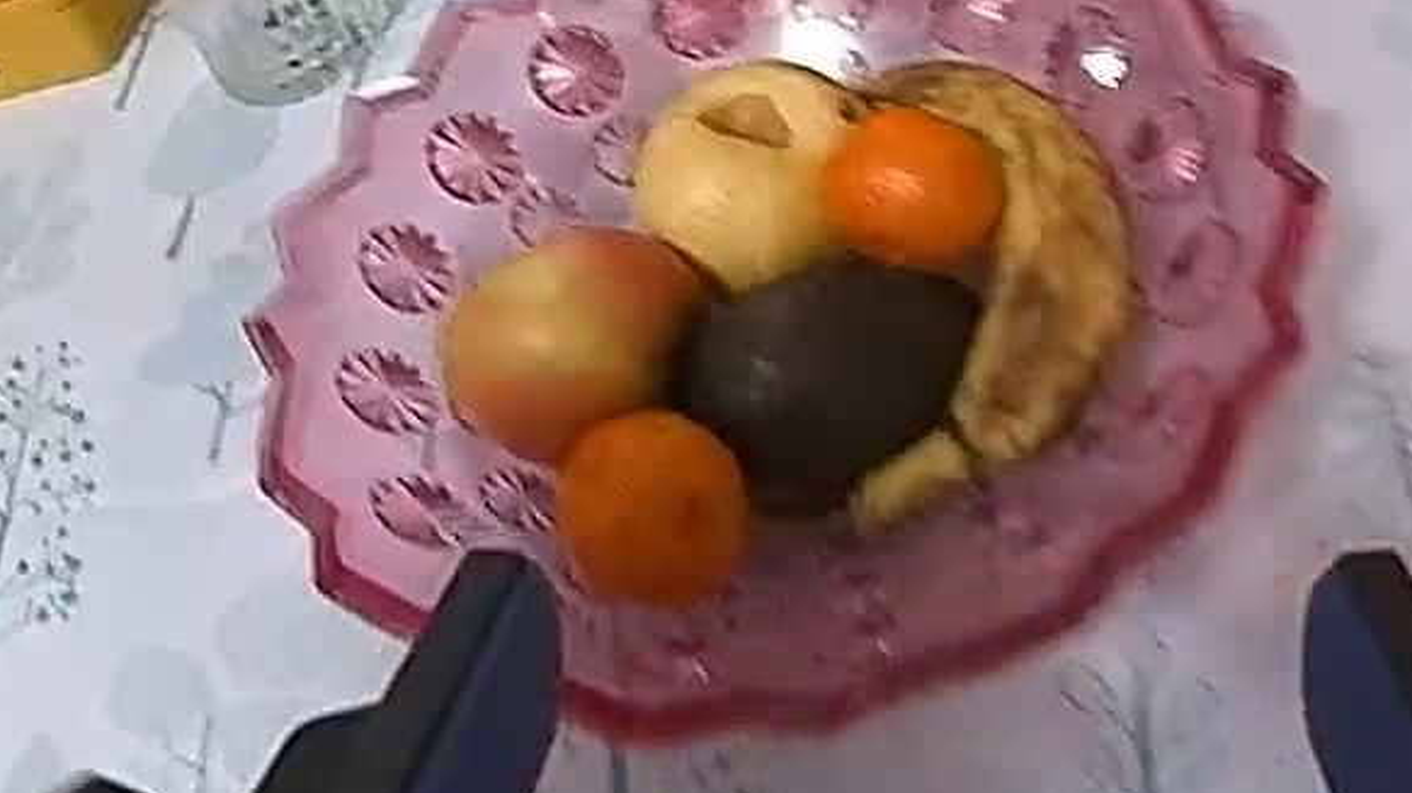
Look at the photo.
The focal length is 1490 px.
Which side should I shove the banana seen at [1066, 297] from, right or left, so it slides out of the frame across the closer side edge? Format: JSON
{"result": "left"}

Told to pick the object farther right in the photo, which should the robot choose: the dark avocado or the apple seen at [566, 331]? Format: JSON
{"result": "the dark avocado"}

For the quickest grab of the banana, should the gripper parked at the right or left edge of the picture be used? Format: JSON
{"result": "right"}

Printed on a clear overhead transparency and flipped over, which side of the dark avocado would the apple show up on, left or right? Format: JSON
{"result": "right"}

